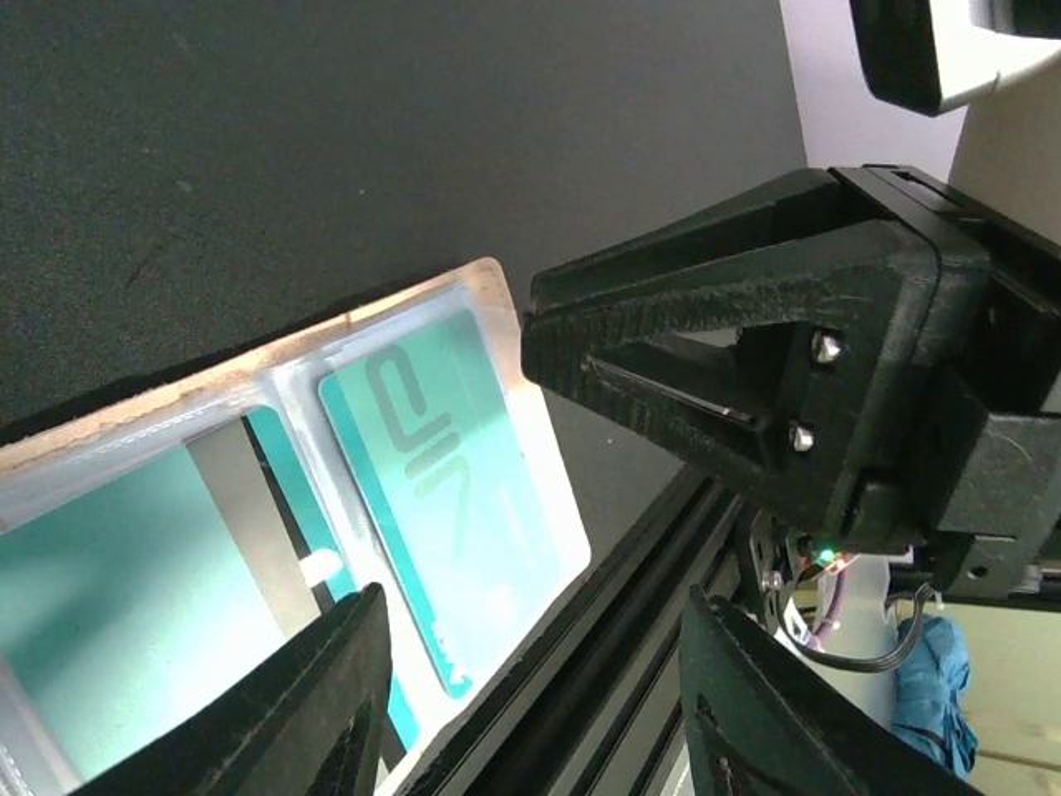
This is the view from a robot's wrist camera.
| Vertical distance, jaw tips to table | 66 millimetres |
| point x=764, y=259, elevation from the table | 87 millimetres |
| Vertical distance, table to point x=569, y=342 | 46 millimetres |
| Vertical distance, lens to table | 125 millimetres |
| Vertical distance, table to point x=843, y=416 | 97 millimetres |
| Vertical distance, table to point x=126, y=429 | 0 millimetres |
